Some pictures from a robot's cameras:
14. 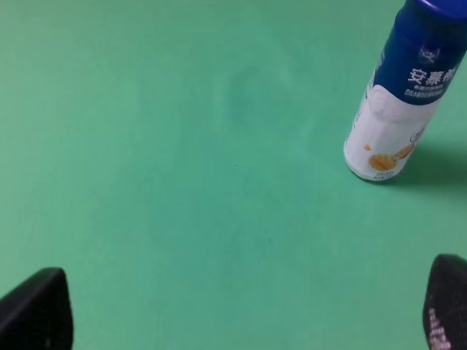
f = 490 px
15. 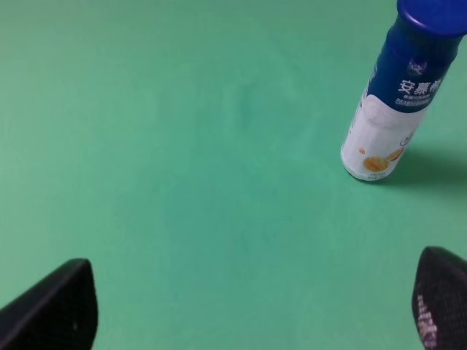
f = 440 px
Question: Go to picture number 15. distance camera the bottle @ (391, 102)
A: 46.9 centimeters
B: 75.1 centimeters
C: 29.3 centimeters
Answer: C

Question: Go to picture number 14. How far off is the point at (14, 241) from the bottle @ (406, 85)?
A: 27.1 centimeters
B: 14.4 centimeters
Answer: A

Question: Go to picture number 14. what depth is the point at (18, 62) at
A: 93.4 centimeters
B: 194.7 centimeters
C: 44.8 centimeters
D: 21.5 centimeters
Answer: C

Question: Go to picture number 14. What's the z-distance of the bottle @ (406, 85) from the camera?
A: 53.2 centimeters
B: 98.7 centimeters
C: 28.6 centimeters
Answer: C

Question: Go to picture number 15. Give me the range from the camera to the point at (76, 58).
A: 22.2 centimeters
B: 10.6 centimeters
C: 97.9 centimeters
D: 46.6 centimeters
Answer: D

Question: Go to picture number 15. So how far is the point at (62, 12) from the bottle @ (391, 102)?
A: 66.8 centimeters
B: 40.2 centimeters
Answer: B

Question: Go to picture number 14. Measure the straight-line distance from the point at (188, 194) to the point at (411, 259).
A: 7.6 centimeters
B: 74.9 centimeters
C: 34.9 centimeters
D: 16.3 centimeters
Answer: D

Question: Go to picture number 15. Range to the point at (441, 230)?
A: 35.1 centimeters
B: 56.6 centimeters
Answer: A

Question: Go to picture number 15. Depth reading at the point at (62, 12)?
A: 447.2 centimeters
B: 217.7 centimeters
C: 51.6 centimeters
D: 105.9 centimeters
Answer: C

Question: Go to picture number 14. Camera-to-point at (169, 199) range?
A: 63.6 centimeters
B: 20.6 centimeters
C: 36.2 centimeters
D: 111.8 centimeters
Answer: C

